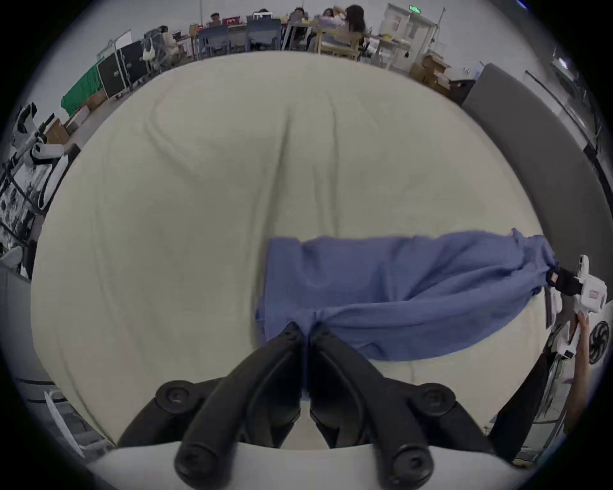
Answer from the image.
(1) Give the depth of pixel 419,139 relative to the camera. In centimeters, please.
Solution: 31.0 centimeters
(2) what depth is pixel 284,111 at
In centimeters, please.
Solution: 27.9 centimeters
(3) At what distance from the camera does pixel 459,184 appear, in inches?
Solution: 10.7 inches
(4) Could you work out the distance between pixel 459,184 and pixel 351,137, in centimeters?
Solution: 24.5 centimeters
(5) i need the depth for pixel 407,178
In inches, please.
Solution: 10.2 inches
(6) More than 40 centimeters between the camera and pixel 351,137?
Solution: No
